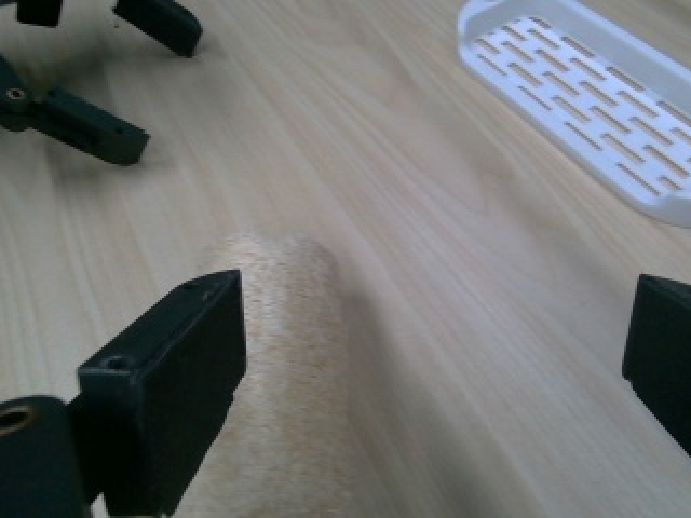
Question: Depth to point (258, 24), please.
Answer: around 11.3 inches

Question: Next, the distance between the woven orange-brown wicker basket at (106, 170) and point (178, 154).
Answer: I don't see any woven orange-brown wicker basket in this image.

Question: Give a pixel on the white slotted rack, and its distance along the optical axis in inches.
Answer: (622, 106), 8.3 inches

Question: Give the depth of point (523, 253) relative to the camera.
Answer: around 7.1 inches

